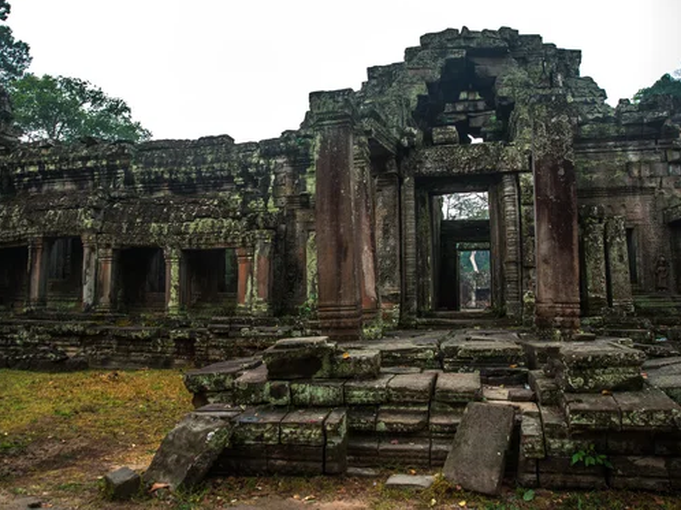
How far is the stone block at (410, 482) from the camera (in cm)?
426.2
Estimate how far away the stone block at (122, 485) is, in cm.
416.0
